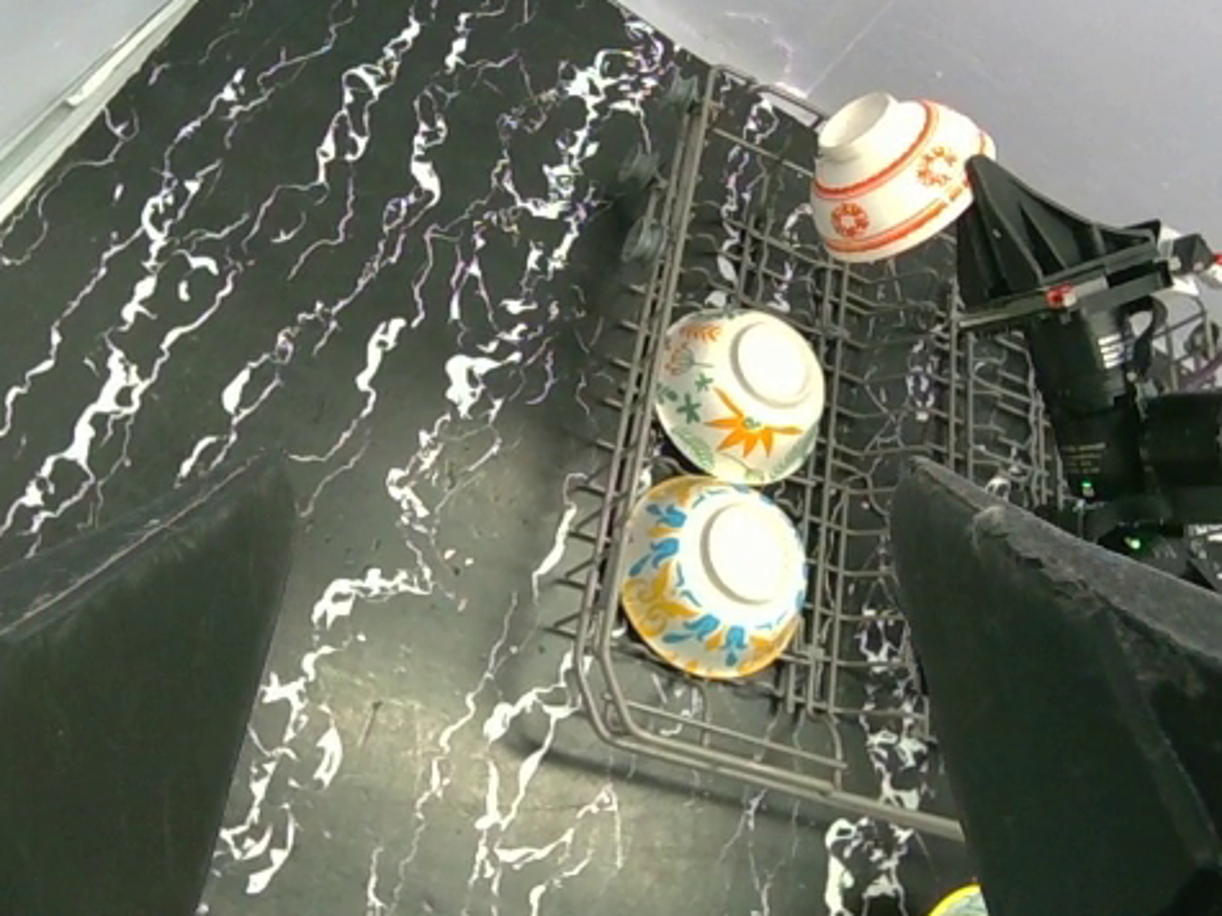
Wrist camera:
true width of the bowl seen at (713, 572) - 105mm
depth of the bowl seen at (713, 572) - 546mm
